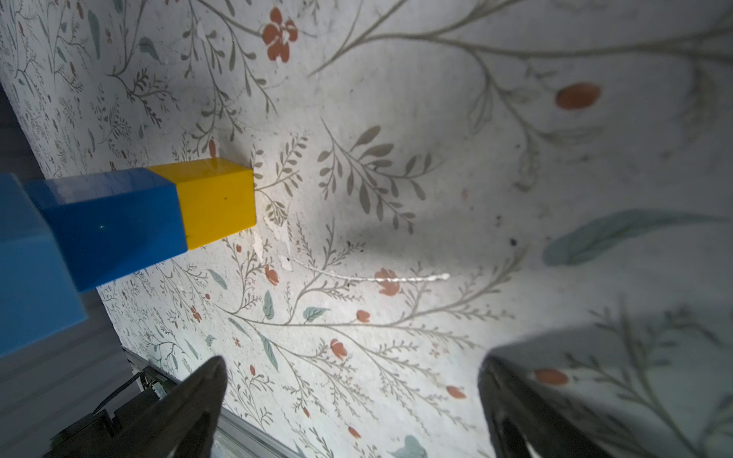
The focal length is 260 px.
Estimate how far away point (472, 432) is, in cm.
10.7
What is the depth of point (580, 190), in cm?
6.6
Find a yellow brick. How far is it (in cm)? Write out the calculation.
Pixel: (215, 185)
Edge pixels: (179, 204), (253, 177)
Span in the image = sqrt((253 - 179)^2 + (204 - 177)^2) = 79 px
Real span: about 3.7 cm
Depth = focal length * real span / span in the image = 260 * 3.7 / 79 = 12.2 cm
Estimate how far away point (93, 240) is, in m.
0.095
